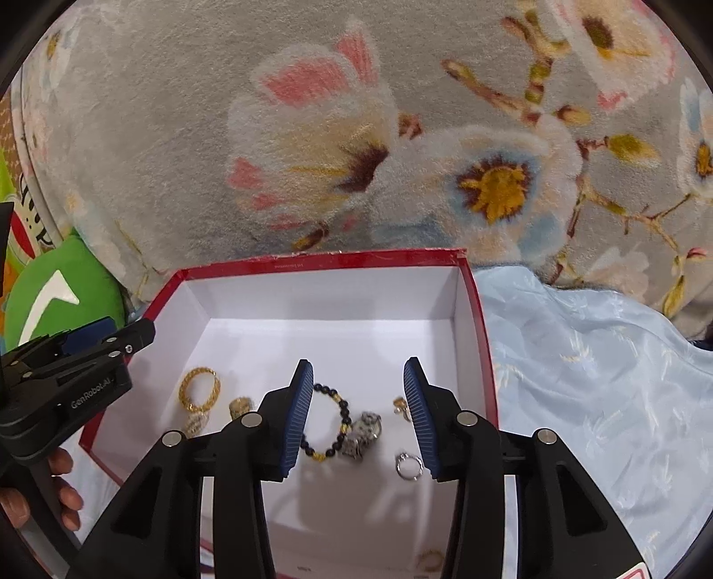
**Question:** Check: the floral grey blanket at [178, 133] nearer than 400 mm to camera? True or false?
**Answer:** True

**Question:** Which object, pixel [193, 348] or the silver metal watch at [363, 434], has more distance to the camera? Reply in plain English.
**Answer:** Pixel [193, 348] lies farther out.

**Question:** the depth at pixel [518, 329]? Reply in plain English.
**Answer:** Maybe 239 mm.

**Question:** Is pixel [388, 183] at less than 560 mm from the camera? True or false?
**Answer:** True

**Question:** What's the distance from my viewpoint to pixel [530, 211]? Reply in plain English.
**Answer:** Close to 218 mm.

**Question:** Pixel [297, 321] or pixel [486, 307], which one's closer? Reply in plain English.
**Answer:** pixel [486, 307]

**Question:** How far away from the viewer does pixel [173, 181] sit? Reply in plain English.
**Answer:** It's roughly 243 mm from the lens.

